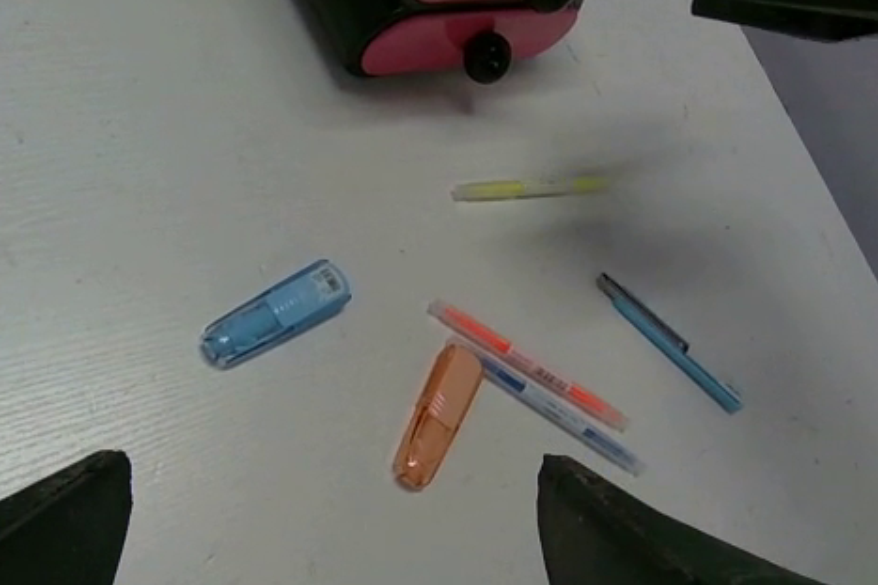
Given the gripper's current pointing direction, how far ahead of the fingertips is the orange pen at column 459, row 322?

219 mm

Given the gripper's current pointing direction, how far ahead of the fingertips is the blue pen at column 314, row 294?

193 mm

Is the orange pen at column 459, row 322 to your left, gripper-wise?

no

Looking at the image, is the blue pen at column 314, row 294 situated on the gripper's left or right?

left

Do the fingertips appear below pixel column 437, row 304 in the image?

yes

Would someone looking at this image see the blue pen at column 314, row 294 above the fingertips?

yes

